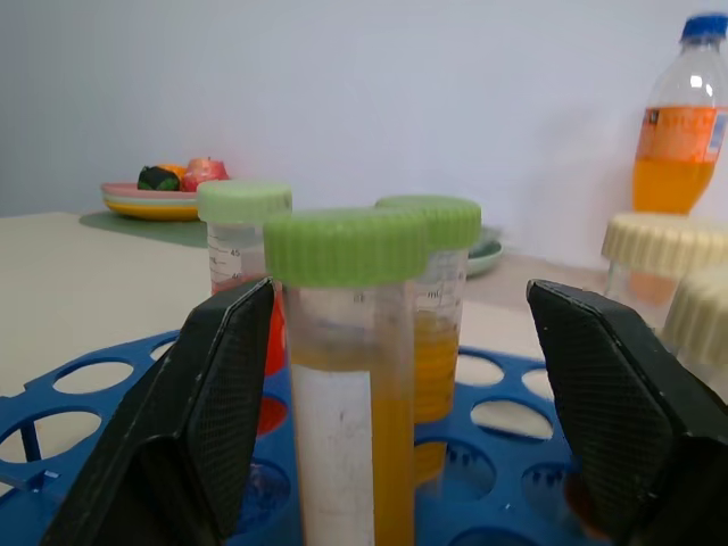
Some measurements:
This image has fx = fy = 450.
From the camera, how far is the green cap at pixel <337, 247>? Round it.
7 centimeters

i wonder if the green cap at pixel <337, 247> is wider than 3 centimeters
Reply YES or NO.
NO

